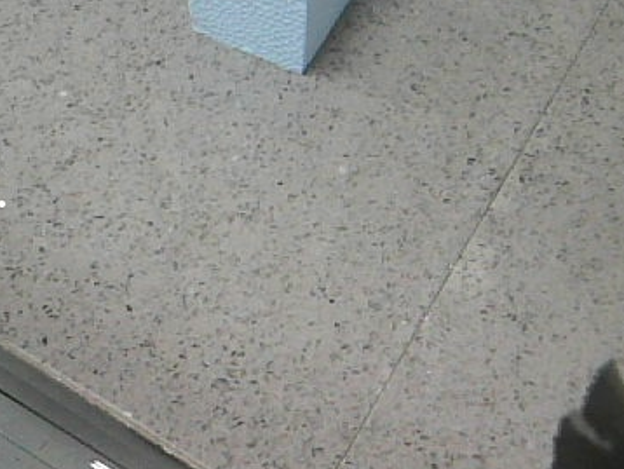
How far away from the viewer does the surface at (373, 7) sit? About 42.6 cm from the camera.
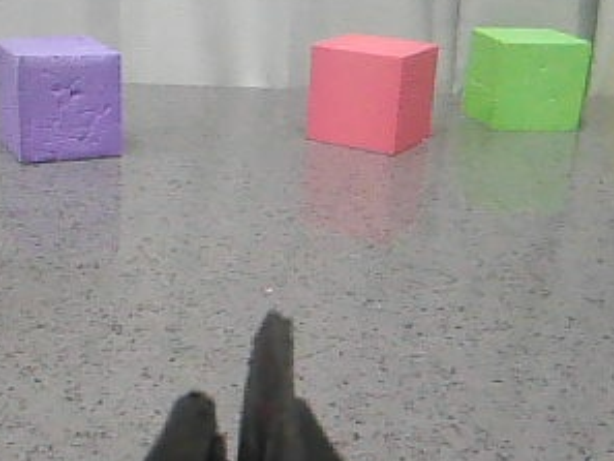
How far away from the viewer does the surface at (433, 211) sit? About 52.2 cm from the camera.
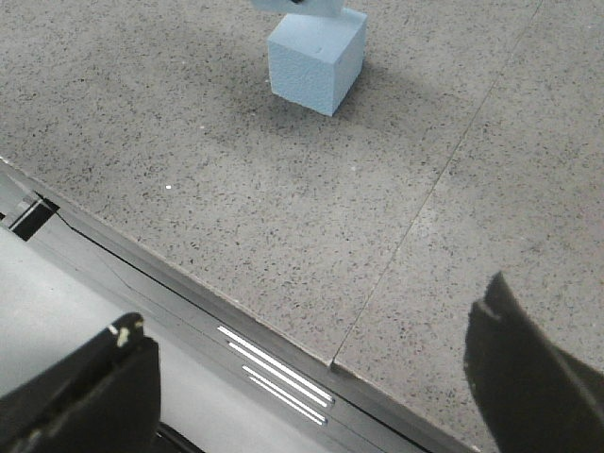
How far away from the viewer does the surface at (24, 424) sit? About 6.9 cm from the camera.
